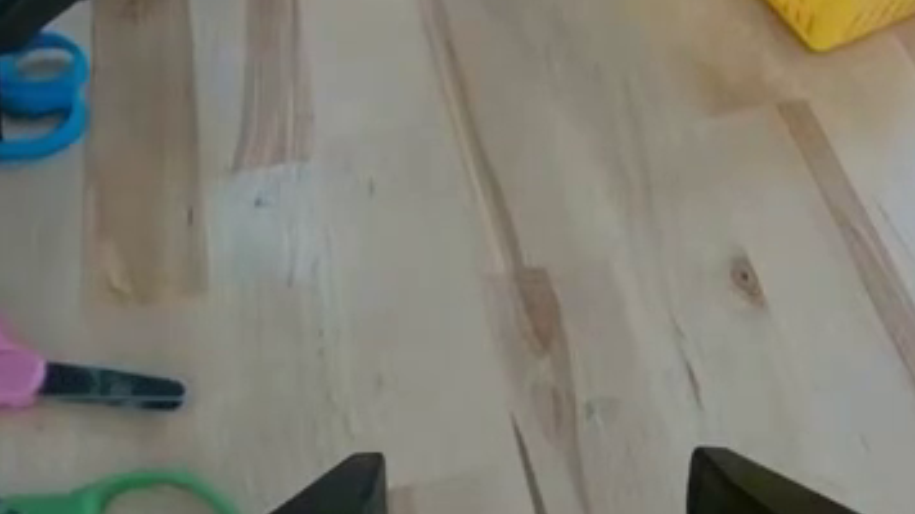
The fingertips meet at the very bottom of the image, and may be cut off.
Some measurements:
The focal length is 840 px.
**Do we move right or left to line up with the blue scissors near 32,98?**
I'd say left.

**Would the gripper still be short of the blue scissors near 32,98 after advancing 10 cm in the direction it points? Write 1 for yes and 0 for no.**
1

